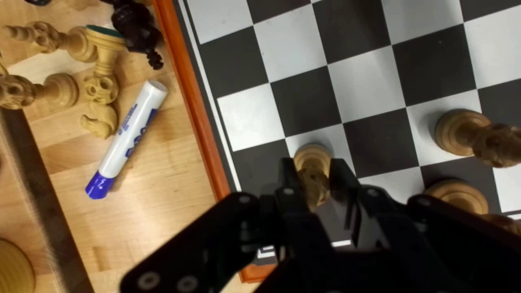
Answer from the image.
Locate the white marker and estimate the distance from the camera (centimetres). -> (x=130, y=130), 24.4 cm
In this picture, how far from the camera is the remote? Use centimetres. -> I can't find the remote in this picture.
Give the pixel coordinates of a white square. -> (x=426, y=151)
